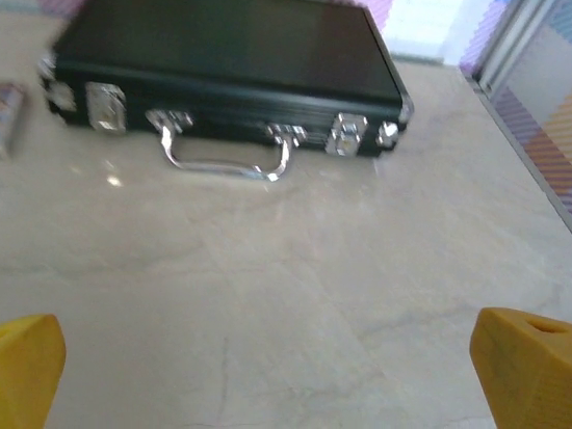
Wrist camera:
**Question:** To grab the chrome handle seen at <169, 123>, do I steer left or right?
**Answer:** Left.

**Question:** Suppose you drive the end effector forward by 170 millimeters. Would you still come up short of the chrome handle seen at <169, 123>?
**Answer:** Yes.

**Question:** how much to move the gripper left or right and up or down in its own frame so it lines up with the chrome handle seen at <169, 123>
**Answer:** Left: 75 millimeters and down: 29 millimeters.

